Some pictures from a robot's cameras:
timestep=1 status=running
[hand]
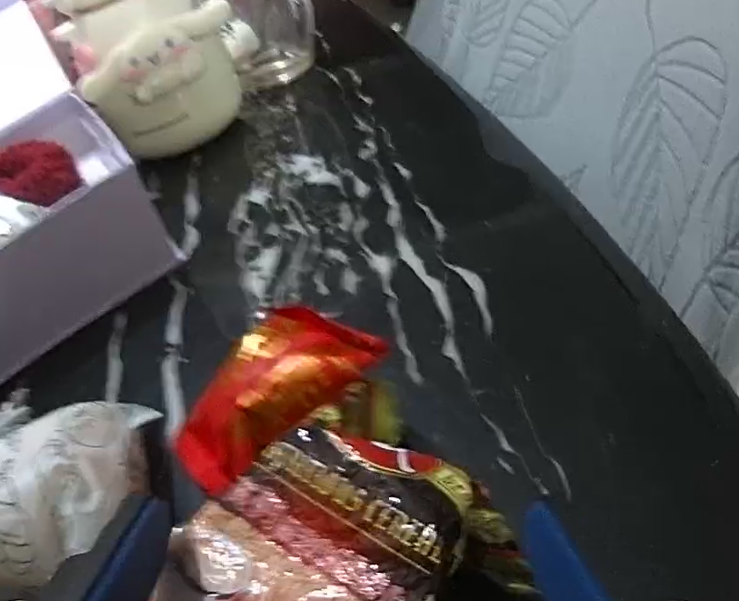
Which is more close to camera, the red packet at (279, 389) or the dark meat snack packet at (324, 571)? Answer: the dark meat snack packet
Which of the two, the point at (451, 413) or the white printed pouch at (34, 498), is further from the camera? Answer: the point at (451, 413)
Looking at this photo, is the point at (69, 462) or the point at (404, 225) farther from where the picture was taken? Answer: the point at (404, 225)
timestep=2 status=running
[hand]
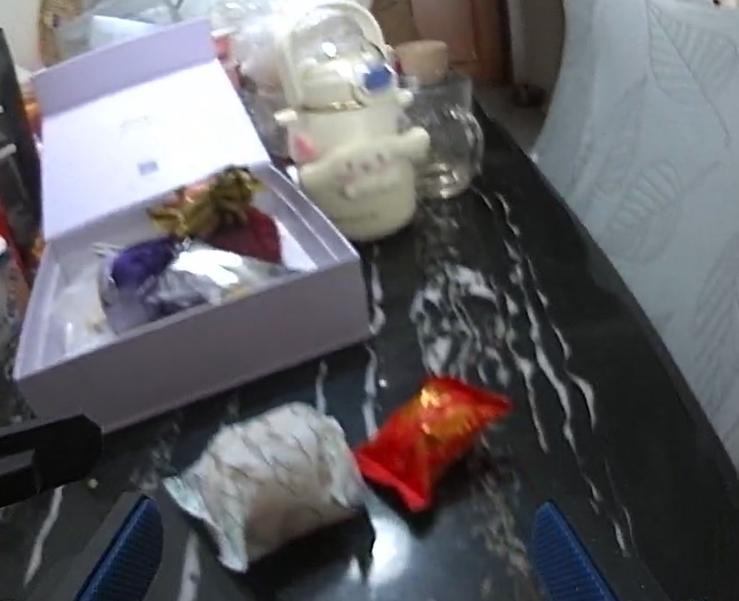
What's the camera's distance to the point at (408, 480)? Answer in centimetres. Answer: 24.3 centimeters
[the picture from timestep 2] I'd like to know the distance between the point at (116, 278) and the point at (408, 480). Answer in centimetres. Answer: 23.6 centimeters
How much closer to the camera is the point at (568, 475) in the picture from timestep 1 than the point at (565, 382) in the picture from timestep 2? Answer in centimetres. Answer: 15.2 centimeters
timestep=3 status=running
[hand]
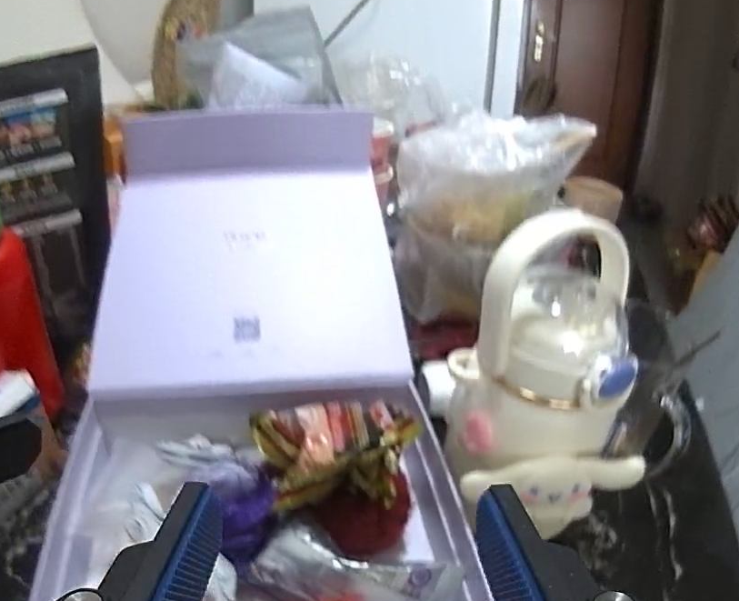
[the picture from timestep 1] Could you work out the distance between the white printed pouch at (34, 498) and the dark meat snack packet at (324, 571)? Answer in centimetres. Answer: 7.6 centimeters
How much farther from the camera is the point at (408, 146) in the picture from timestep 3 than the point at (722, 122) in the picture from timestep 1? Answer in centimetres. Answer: 25.5 centimeters
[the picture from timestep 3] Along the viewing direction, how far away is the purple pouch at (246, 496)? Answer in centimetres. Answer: 28.3 centimeters
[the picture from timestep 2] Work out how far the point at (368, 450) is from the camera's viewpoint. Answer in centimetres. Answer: 26.5 centimeters
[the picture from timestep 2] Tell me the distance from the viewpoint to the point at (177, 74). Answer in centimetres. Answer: 59.3 centimeters
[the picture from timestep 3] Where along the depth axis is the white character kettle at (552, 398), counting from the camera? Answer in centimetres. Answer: 26.3 centimeters
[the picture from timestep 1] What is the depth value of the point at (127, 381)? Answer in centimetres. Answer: 20.9 centimeters
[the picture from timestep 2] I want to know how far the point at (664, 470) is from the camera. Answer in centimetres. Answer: 23.8 centimeters
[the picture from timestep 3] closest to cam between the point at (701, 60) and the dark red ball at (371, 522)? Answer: the dark red ball at (371, 522)
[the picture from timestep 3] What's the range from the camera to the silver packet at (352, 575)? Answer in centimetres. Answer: 25.0 centimeters
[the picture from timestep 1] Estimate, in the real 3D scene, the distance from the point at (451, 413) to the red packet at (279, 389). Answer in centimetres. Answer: 5.7 centimeters
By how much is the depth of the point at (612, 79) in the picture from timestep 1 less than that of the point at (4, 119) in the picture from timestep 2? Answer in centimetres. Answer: 18.6 centimeters
